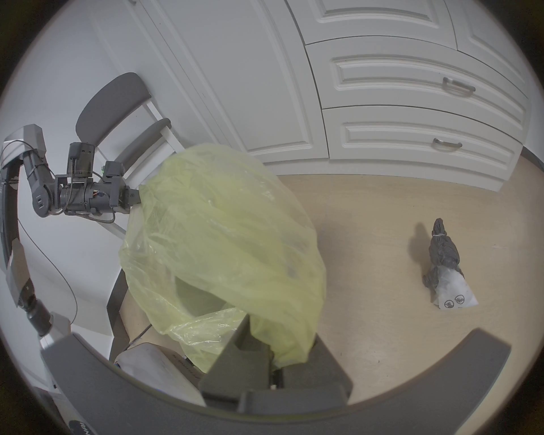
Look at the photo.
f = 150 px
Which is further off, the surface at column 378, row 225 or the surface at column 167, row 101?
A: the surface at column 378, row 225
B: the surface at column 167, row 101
B
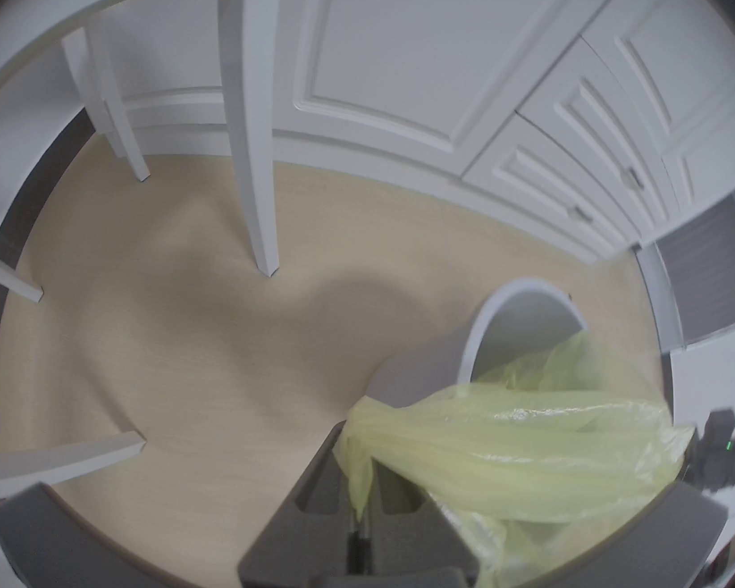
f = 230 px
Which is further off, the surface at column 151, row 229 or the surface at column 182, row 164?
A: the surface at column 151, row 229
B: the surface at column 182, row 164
B
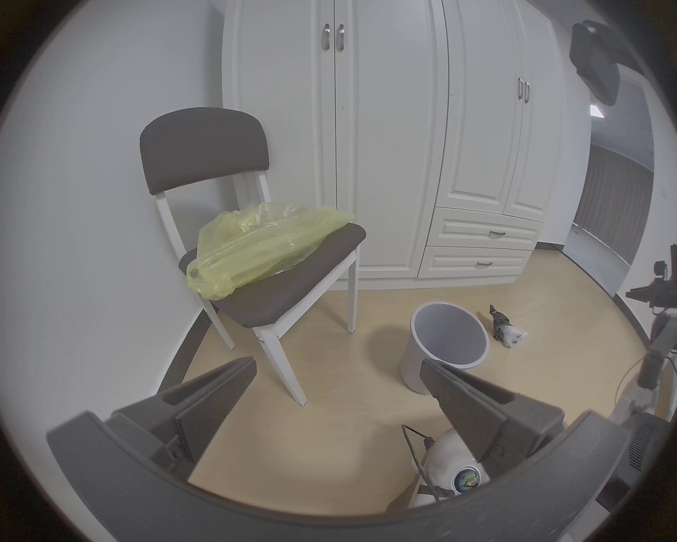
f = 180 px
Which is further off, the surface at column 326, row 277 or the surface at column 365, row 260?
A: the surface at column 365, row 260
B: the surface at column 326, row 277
A
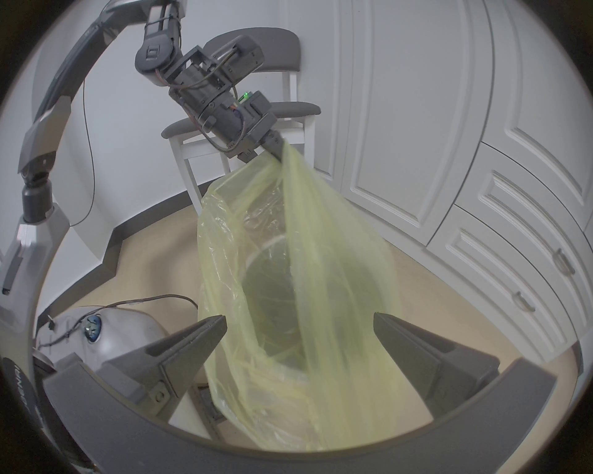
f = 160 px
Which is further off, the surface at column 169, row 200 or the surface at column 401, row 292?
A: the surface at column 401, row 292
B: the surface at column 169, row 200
B
